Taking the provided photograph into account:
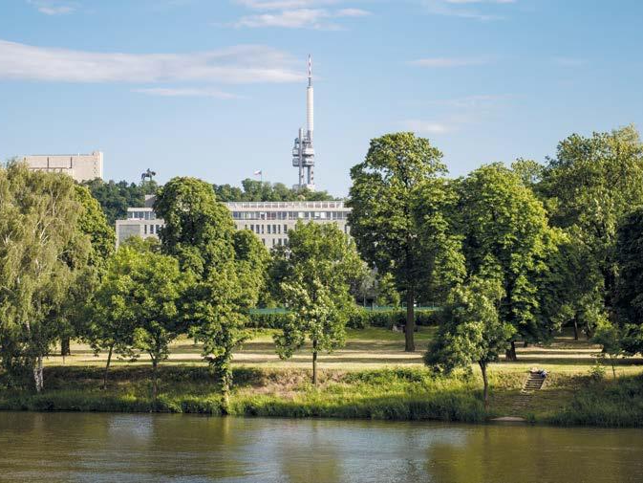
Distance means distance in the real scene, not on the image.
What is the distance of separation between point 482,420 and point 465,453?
44.4 ft

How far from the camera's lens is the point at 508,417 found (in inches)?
2836

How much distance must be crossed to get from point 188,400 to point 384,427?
1721 centimetres

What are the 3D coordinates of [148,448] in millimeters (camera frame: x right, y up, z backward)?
(-10420, -12438, -61662)

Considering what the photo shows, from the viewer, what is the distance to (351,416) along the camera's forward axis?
248 feet

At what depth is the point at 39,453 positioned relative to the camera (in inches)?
2357

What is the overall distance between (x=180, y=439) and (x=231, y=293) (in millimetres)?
17527

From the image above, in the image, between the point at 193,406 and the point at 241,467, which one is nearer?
the point at 241,467

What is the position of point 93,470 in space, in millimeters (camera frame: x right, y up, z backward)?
(-12285, -12288, -55091)

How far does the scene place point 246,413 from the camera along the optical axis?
7776 centimetres

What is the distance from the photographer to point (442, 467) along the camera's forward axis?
55517mm

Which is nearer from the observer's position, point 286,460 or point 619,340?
point 286,460

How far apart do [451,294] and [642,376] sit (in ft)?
50.2

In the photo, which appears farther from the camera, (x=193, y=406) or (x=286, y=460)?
(x=193, y=406)

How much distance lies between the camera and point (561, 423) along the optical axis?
233ft

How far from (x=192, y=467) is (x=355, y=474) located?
900 cm

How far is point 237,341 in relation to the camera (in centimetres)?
7902

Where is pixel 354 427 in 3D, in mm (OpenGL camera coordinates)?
(2305, -12777, -70352)

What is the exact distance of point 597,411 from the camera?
71.0m

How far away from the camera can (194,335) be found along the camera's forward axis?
78.9 m

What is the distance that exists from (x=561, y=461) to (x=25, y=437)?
111ft
